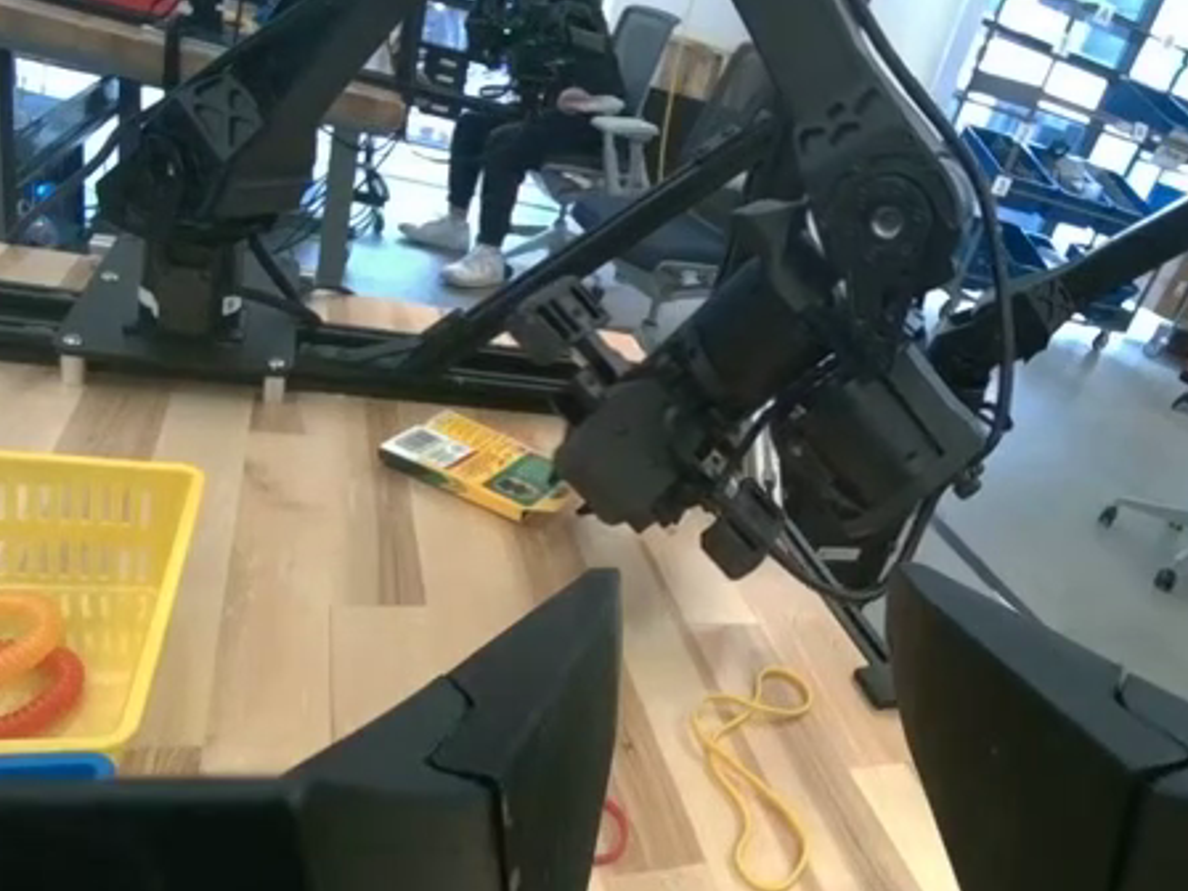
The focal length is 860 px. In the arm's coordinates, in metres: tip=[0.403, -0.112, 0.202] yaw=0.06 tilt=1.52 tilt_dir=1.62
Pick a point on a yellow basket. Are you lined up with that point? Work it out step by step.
Yellow basket: pixel (64, 526)
Going straight down, the gripper lands: below the picture
Offset right in the picture ≈ -0.229 m
Offset up in the picture ≈ 0.211 m
Picture right, in the arm's axes = (cos(yaw), sin(yaw)) = (cos(0.06), sin(0.06)) = (0.998, 0.060)
Picture up, in the arm's axes = (-sin(yaw), cos(yaw)) = (-0.060, 0.998)
Move = offset right × picture right + offset up × picture up = -0.229 × (0.998, 0.060) + 0.211 × (-0.060, 0.998) = (-0.241, 0.197) m
Goal = tip + move = (0.403, -0.112) + (-0.241, 0.197) = (0.162, 0.085) m
Distance to move = √((-0.241)² + 0.197²) = 0.311 m
Lined up (within 0.02 m)? 0.311 ≥ 0.02, so no
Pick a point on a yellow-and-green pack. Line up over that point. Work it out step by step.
Yellow-and-green pack: pixel (454, 454)
Going straight down, the gripper lands: below the picture
Offset right in the picture ≈ -0.110 m
Offset up in the picture ≈ 0.382 m
Picture right, in the arm's axes = (cos(yaw), sin(yaw)) = (cos(0.06), sin(0.06)) = (0.998, 0.060)
Picture up, in the arm's axes = (-sin(yaw), cos(yaw)) = (-0.060, 0.998)
Move = offset right × picture right + offset up × picture up = -0.110 × (0.998, 0.060) + 0.382 × (-0.060, 0.998) = (-0.133, 0.375) m
Goal = tip + move = (0.403, -0.112) + (-0.133, 0.375) = (0.270, 0.263) m
Distance to move = √((-0.133)² + 0.375²) = 0.398 m
Already lined up (within 0.02 m)? 0.398 ≥ 0.02, so no
